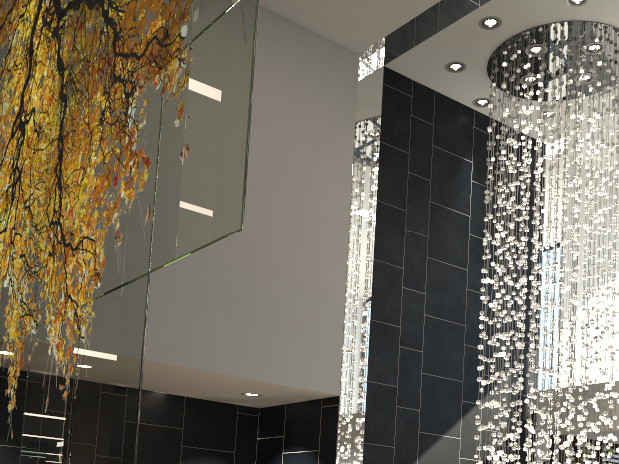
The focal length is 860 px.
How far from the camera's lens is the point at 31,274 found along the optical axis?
3075 millimetres

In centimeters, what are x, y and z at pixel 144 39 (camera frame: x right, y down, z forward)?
(-46, -52, 262)

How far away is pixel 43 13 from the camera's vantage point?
3.54 meters

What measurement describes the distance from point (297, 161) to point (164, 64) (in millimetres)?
5271

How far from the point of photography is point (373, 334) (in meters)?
7.79

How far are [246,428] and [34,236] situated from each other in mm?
5449

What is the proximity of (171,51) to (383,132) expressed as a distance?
20.0 ft

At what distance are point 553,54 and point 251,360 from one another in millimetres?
3805

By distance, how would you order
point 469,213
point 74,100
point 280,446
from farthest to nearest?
point 469,213 > point 280,446 > point 74,100

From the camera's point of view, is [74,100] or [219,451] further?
[219,451]

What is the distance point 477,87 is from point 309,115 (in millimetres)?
1905

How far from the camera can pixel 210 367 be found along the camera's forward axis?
6696 millimetres

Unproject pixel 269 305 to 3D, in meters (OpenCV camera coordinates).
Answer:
(-0.33, 0.60, 7.18)

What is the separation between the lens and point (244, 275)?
23.3ft

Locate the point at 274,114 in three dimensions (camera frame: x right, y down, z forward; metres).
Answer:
(-0.30, -0.95, 7.69)

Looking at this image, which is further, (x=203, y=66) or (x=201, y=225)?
(x=203, y=66)

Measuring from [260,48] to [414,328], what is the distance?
2.76m

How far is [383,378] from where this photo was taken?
7.74m

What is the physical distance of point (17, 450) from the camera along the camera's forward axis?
2.85 meters

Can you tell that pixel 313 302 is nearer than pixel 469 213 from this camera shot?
Yes

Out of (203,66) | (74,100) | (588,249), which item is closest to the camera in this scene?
(203,66)

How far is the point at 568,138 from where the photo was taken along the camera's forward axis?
8.14m

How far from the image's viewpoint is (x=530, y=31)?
26.2 feet
